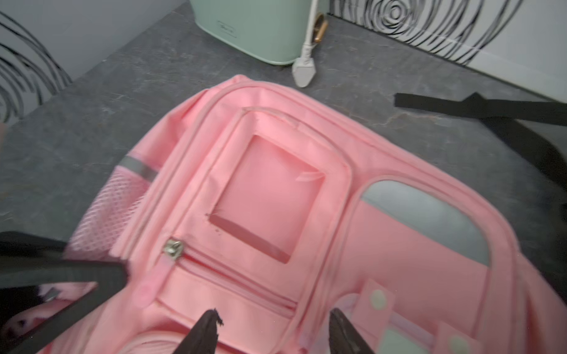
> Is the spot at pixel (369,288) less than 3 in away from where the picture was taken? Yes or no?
No.
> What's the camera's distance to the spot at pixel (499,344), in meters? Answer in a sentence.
The spot at pixel (499,344) lies at roughly 0.160 m from the camera.
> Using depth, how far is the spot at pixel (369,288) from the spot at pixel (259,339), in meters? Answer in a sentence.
The vector from the spot at pixel (369,288) to the spot at pixel (259,339) has a length of 0.091 m.
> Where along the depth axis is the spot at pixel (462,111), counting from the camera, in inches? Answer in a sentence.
The z-distance from the camera to the spot at pixel (462,111) is 12.4 in.
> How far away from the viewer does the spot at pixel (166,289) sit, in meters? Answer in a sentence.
The depth of the spot at pixel (166,289) is 0.135 m.
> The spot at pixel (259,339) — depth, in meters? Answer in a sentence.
Seen from the camera, the spot at pixel (259,339) lies at a depth of 0.143 m.
